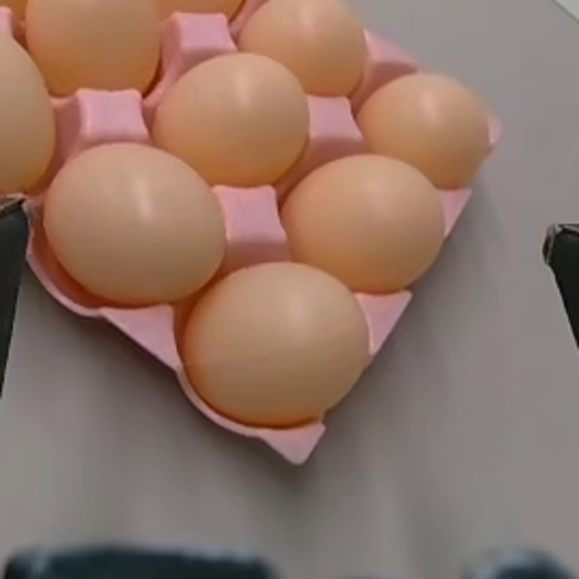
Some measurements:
Input: Can you estimate how wide the egg located at (166, 255) actually is? In centimeters, please. Roughly is fine. Number only.
Output: 4
Input: distance the egg located at (166, 255) and the pink carton located at (89, 119)
In centimeters, please. Roughly is fine. Number only.
Output: 5
Input: Tell me the distance from the camera to the egg located at (166, 255). In centimeters, please. Roughly is fine. Number only.
Output: 20
Input: the depth at the pink carton located at (89, 119)? In centimeters, please. Roughly is fine. Number only.
Output: 22
